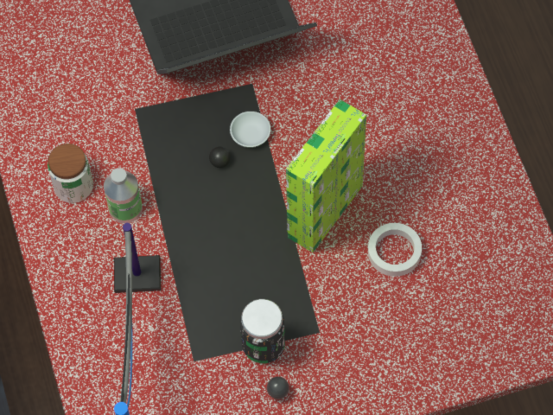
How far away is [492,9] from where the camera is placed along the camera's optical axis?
448.6 centimetres

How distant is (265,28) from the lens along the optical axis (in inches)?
144.22

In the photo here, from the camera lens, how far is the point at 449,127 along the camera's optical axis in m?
3.567

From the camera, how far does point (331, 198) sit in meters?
3.348

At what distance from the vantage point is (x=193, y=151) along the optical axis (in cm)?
355.2

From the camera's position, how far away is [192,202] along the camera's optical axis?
11.488 feet

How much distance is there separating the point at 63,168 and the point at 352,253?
1.932ft

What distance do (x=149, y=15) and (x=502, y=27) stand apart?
3.760 feet

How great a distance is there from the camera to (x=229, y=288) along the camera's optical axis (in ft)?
11.214

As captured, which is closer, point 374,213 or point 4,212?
point 374,213

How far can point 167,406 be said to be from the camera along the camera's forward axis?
130.43 inches

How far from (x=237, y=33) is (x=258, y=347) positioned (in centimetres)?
73.8

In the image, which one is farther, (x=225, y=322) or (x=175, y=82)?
(x=175, y=82)

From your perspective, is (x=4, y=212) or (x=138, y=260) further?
(x=4, y=212)

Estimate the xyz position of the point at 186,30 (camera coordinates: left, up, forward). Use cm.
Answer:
(18.8, 36.9, 366.5)

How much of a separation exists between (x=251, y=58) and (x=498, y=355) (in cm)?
81.5

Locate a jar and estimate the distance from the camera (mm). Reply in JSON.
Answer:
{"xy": [263, 331], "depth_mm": 3231}

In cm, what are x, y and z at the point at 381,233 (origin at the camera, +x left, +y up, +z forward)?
(-20.6, -5.0, 343.9)
